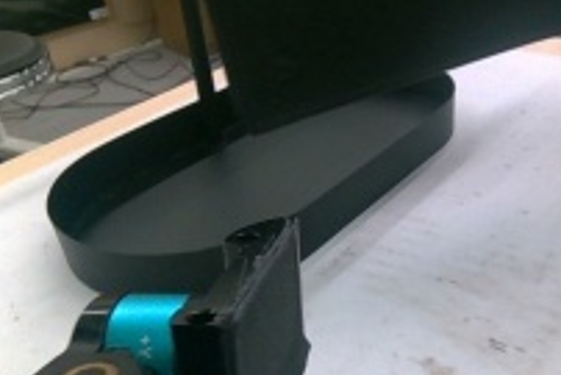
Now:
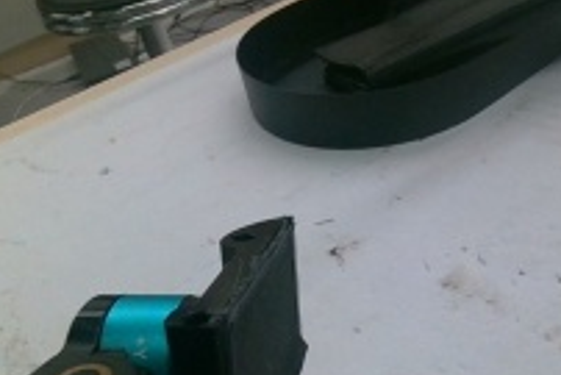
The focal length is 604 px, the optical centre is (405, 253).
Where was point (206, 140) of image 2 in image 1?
[12, 294]
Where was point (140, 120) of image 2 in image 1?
out of view
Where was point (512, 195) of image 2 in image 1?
[335, 355]
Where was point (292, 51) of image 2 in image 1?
[116, 187]
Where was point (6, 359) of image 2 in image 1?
out of view
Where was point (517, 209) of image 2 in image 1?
[340, 371]
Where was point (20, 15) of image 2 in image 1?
out of view
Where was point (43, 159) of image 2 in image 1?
out of view
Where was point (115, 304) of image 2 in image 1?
on the gripper
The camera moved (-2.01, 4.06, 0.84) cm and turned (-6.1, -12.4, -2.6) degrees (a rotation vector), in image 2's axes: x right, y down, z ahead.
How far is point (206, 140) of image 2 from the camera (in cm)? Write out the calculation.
Match in image 1: (12, 294)
Lens distortion: small
Corrected for the turn = (12, 294) rotated by (6.1, 12.4, 2.6) degrees = (178, 215)
Shift in y = 215 - 140 = 75 px
Pixels from centre = 215 - 253 = -38 px
Depth = (focal length * move down - pixels from centre * move ahead) / shift = (604 * 4.06 - (-38) * 0.84) / 75 = (2452.24 - (-31.92)) / 75 = 2484.16 / 75 = 33.1 cm
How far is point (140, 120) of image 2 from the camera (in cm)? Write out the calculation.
Match in image 1: out of view, so can't triangulate
Depth ≈ 35.1 cm
